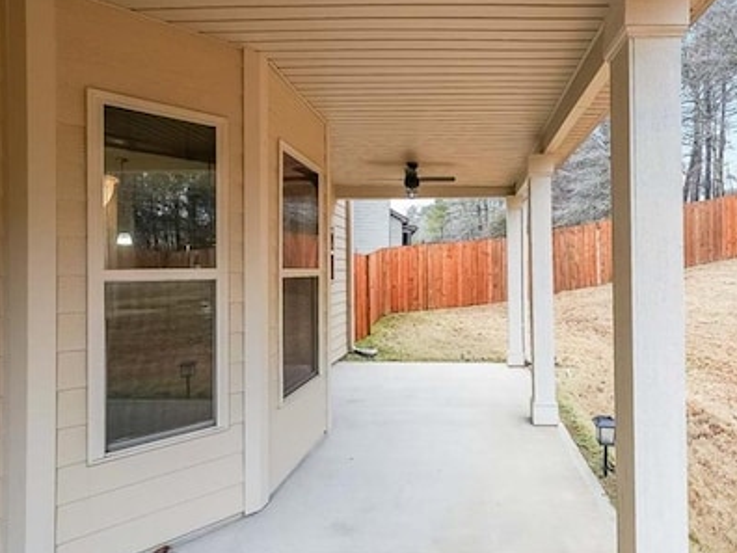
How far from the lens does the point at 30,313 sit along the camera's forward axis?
2.40m

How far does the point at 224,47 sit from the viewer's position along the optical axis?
9.63 feet

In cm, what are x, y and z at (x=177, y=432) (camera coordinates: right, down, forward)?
(-94, 80, 281)

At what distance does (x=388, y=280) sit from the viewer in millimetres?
11900

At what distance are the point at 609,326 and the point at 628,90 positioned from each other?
7.68m

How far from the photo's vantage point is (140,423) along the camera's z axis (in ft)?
8.87

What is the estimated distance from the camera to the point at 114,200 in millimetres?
2652

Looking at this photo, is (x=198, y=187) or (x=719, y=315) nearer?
(x=198, y=187)

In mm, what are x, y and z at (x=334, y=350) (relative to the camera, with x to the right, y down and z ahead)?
(-437, 1147, 7928)

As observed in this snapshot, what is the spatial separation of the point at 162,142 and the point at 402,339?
7.28m

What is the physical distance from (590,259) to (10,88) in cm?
1139

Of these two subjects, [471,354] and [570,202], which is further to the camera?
[570,202]

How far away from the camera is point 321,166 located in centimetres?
418

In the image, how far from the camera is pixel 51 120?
96.9 inches

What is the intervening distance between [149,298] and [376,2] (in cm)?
179

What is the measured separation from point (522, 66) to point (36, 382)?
2.84m

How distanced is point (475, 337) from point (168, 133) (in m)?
7.40

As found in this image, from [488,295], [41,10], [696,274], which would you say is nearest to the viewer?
[41,10]

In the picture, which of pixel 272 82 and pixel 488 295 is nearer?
pixel 272 82

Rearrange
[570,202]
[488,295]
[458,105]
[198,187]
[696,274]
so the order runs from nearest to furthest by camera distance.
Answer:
[198,187]
[458,105]
[696,274]
[488,295]
[570,202]

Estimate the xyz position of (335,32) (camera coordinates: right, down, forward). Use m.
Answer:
(-0.14, -1.24, 2.60)

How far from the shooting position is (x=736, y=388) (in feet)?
16.1

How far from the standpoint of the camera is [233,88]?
298 centimetres
